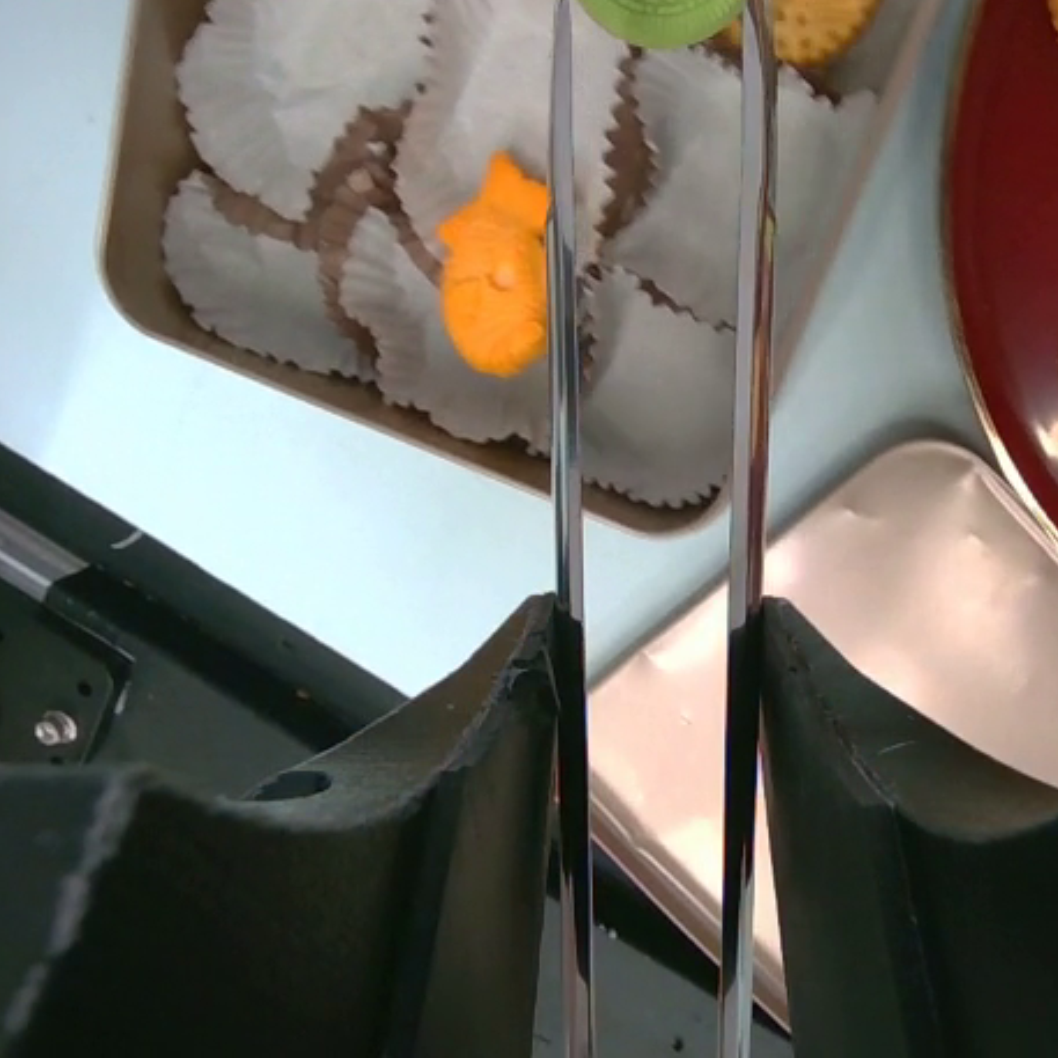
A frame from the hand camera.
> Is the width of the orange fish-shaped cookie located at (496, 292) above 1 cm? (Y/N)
Y
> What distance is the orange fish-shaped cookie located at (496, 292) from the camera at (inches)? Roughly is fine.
10 in
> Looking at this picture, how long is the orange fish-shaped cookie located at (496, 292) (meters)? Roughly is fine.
0.06 m
